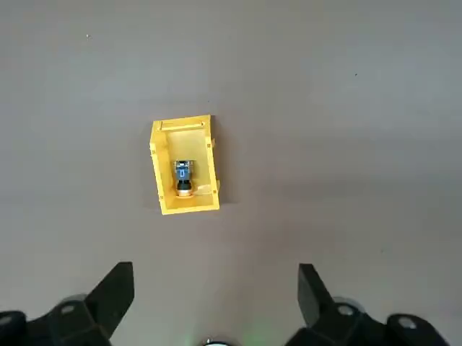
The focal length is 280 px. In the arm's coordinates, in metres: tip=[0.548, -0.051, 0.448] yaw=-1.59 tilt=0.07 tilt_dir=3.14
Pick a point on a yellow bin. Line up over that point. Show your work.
Yellow bin: at (164, 198)
Where the gripper would land: (231, 160)
Gap right in the image: about -0.126 m
Gap up in the image: about -0.061 m
Image right, in the arm's axes = (cos(yaw), sin(yaw)) = (cos(-1.59), sin(-1.59)) = (-0.019, -1.000)
Image up, in the arm's axes = (-sin(yaw), cos(yaw)) = (1.000, -0.019)
Move = gap right * image right + gap up * image up = -0.126 * (-0.019, -1.000) + (-0.061) * (1.000, -0.019) = (-0.059, 0.127) m
Target = tip + move = (0.548, -0.051) + (-0.059, 0.127) = (0.489, 0.076) m
Distance to move = sqrt((-0.059)^2 + 0.127^2) = 0.140 m
Already lined up (within 0.02 m)? 0.140 >= 0.02, so no
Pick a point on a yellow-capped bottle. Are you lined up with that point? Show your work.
Yellow-capped bottle: at (182, 178)
Where the gripper would land: (231, 160)
Gap right in the image: about -0.096 m
Gap up in the image: about -0.031 m
Image right, in the arm's axes = (cos(yaw), sin(yaw)) = (cos(-1.59), sin(-1.59)) = (-0.019, -1.000)
Image up, in the arm's axes = (-sin(yaw), cos(yaw)) = (1.000, -0.019)
Move = gap right * image right + gap up * image up = -0.096 * (-0.019, -1.000) + (-0.031) * (1.000, -0.019) = (-0.029, 0.097) m
Target = tip + move = (0.548, -0.051) + (-0.029, 0.097) = (0.519, 0.046) m
Distance to move = sqrt((-0.029)^2 + 0.097^2) = 0.101 m
Lined up (within 0.02 m)? 0.101 >= 0.02, so no
